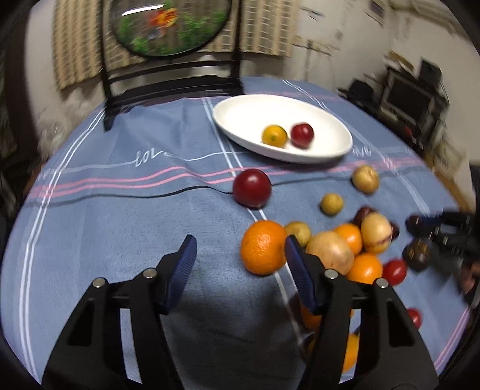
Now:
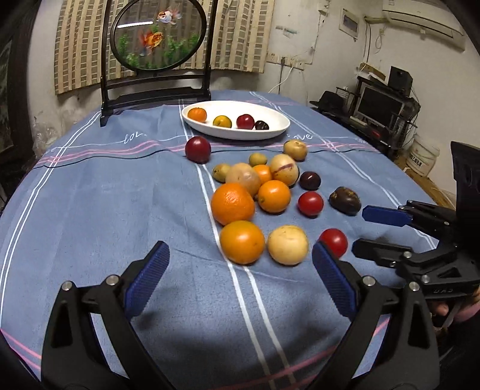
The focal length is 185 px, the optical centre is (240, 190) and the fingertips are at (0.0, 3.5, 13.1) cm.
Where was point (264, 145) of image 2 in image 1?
[327, 169]
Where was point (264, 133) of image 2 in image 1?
[330, 155]
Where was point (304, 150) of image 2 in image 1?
[377, 182]
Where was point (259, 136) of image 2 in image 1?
[324, 159]
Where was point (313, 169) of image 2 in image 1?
[381, 206]
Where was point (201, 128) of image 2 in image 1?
[246, 143]
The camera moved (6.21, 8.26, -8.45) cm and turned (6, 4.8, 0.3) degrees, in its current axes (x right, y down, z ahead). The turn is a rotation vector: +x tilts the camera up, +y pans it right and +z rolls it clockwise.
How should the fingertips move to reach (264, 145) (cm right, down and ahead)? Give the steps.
Match in image 1: (327, 169)
Lens distortion: too large to triangulate
Estimated depth ~ 35.2 cm
Right of the camera ~ 4.8 cm
Down from the camera ~ -8.7 cm
From the fingertips = (right, down, depth) - fingertips = (4.8, -8.7, 35.2) - (0.0, 3.5, 13.1) = (4.8, -12.2, 22.1) cm
Between the fingers? no
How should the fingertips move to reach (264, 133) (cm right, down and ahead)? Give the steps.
Match in image 1: (330, 155)
Lens distortion: too large to triangulate
Estimated depth ~ 32.7 cm
Right of the camera ~ 4.5 cm
Down from the camera ~ -10.5 cm
From the fingertips = (right, down, depth) - fingertips = (4.5, -10.5, 32.7) - (0.0, 3.5, 13.1) = (4.5, -14.0, 19.6) cm
Between the fingers? no
